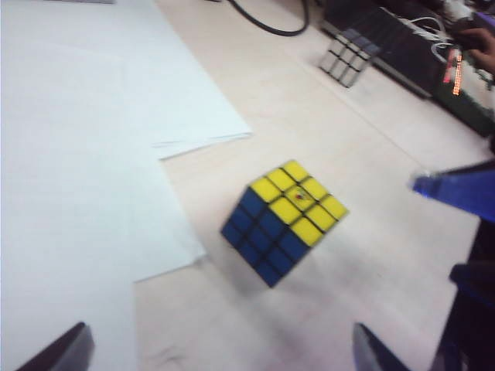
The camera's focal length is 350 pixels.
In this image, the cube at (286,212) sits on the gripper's right.
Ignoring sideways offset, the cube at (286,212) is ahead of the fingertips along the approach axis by 5 inches.
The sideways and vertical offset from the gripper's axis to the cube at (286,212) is 1 inch right and 2 inches down.
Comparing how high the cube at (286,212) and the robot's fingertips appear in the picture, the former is higher.
